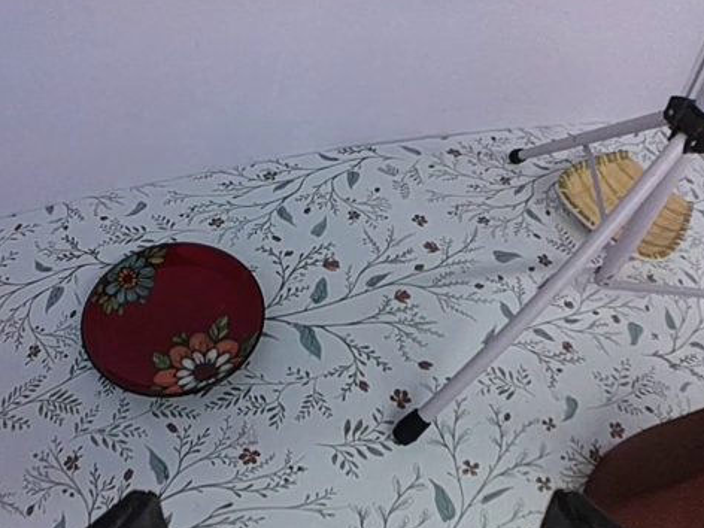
* **more distant of the red bowl at column 173, row 318 / the point at column 534, row 160:** the point at column 534, row 160
* **the point at column 606, row 134 depth from viewpoint:** 43.4 cm
* **further back: the point at column 99, row 422 or the point at column 214, row 233:** the point at column 214, row 233
* **the point at column 443, row 60 z-depth:** 56.5 cm
* **distance the red bowl at column 173, row 318 to the point at column 254, row 175:** 21.1 cm
* **lens-to-point at column 254, row 175 distance:** 56.1 cm
* **estimated depth of the point at column 228, row 102:** 50.6 cm
